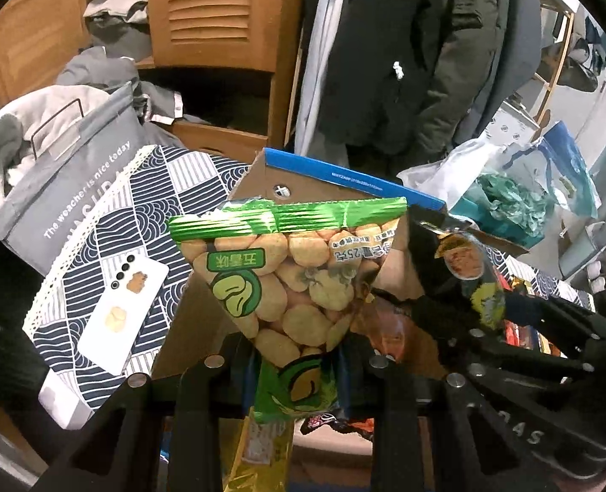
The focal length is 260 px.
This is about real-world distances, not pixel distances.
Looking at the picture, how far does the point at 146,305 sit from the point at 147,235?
104 millimetres

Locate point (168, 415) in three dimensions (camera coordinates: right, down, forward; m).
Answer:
(-0.045, 0.057, 0.065)

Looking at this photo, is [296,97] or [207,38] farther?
[296,97]

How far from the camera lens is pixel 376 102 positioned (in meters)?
0.463

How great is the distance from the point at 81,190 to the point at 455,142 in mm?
725

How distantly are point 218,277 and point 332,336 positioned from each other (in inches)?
1.69

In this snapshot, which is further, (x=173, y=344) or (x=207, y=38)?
(x=207, y=38)

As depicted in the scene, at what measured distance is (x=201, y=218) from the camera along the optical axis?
0.078 metres

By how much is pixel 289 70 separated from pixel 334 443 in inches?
30.16

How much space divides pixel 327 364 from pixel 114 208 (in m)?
0.393

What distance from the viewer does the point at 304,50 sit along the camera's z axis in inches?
21.26

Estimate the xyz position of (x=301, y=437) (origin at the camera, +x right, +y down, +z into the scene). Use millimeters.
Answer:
(0, 193, 210)

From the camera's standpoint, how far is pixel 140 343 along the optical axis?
240 mm

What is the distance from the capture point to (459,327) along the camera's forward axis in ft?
0.331

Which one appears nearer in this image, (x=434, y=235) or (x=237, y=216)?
(x=237, y=216)

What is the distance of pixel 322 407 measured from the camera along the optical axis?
0.088 m

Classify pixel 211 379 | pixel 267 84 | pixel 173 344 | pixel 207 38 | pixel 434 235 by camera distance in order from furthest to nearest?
pixel 267 84, pixel 207 38, pixel 173 344, pixel 434 235, pixel 211 379

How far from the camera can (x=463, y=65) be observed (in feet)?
1.064

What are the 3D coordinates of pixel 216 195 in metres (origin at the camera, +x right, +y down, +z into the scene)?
(-0.129, -0.076, 0.368)

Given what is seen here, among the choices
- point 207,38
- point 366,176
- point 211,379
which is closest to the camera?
point 211,379

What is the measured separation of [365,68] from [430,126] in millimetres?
175

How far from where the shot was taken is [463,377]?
6.5cm

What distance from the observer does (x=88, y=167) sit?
0.296m
